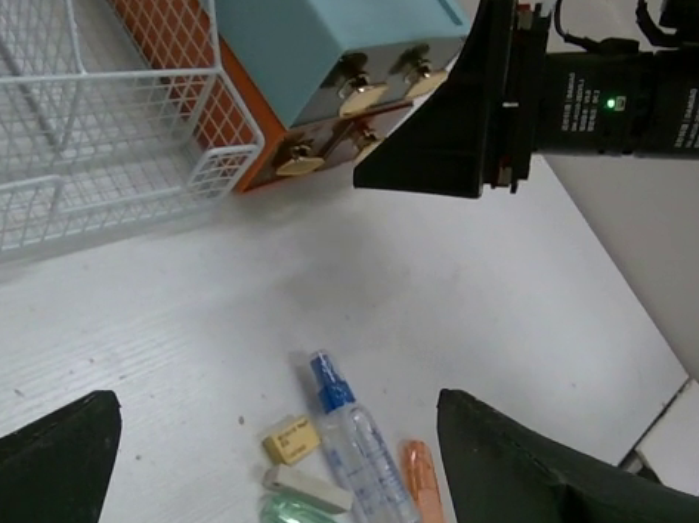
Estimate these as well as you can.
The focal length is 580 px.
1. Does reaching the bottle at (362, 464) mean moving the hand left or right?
It's right for the bottle at (362, 464).
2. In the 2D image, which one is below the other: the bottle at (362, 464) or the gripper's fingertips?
The bottle at (362, 464) appears below the gripper's fingertips in the 2D image.
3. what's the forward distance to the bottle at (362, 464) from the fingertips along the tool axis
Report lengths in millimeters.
Approx. 92 mm.
